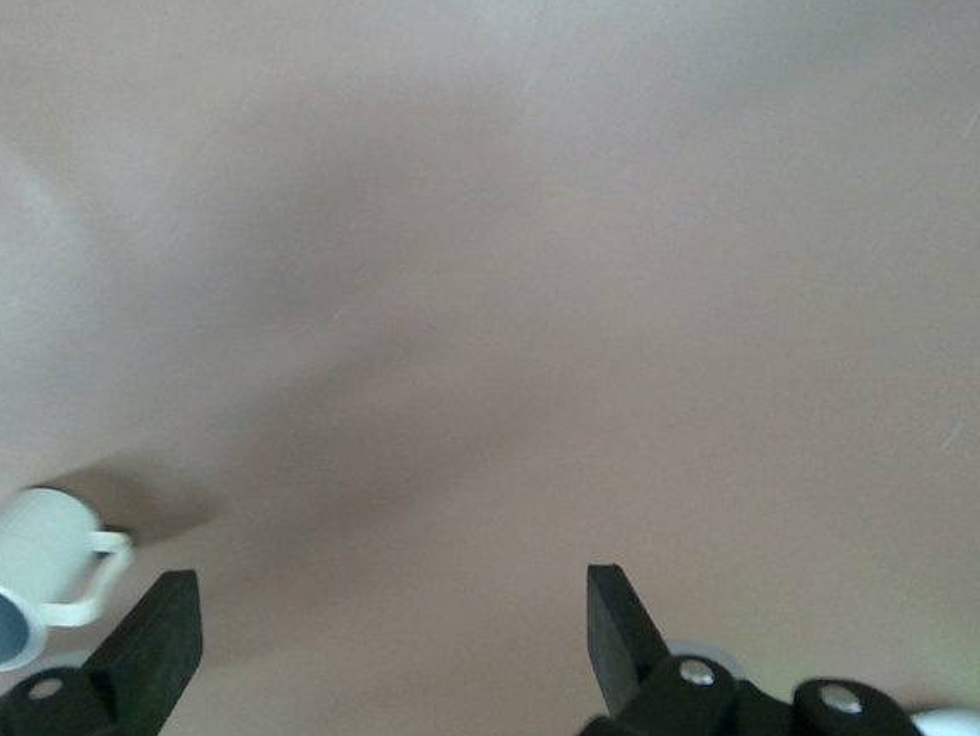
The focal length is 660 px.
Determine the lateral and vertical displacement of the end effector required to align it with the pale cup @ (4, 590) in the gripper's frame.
left by 26.2 cm, down by 12.8 cm

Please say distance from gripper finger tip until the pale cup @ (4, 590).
37.5 cm

